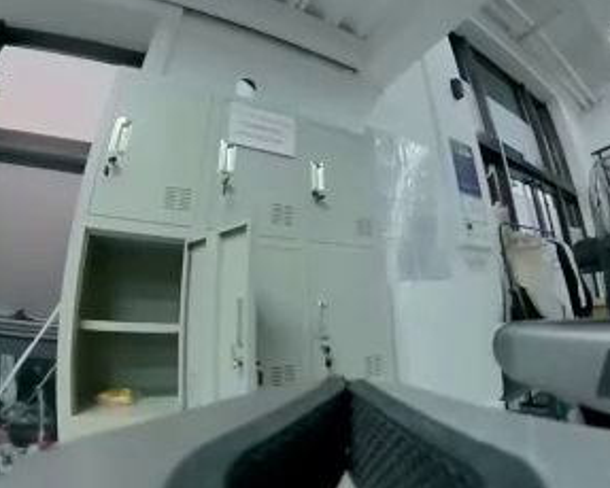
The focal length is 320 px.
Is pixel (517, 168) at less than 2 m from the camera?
No
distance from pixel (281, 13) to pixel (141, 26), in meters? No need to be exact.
0.8 m or so.
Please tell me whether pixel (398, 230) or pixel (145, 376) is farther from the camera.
Pixel (398, 230) lies farther out.
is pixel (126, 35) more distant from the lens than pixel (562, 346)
Yes
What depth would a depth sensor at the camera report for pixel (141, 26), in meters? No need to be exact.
About 1.4 m.
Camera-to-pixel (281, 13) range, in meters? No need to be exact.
Somewhere near 1.6 m.
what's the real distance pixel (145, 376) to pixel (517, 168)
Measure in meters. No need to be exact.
Somewhere around 4.0 m.
